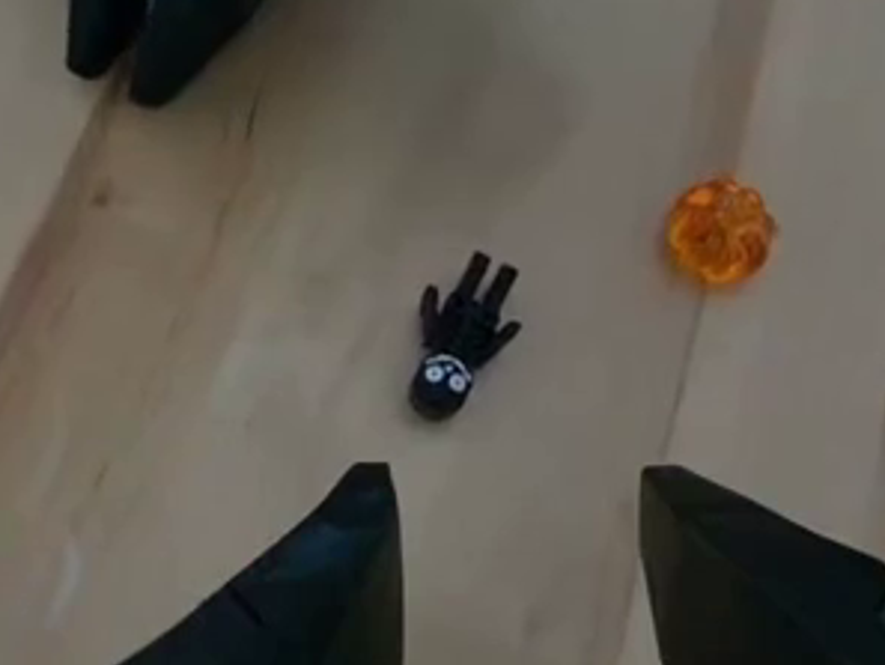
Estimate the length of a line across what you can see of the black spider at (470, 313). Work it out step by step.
Physical size ≈ 3.5 cm
Endpoints: (409, 394), (506, 266)
Size in the image = √((506 − 409)² + (394 − 266)²) = 161 px
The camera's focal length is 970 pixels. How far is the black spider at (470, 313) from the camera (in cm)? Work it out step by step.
Depth = focal length × physical size / size in the image = 970 × 3.5 / 161 = 21.1 cm
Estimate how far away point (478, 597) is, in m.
0.188
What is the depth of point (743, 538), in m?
0.083
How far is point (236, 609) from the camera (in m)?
0.070
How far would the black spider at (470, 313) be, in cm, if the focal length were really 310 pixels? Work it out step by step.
Depth = focal length × physical size / size in the image = 310 × 3.5 / 161 = 6.7 cm
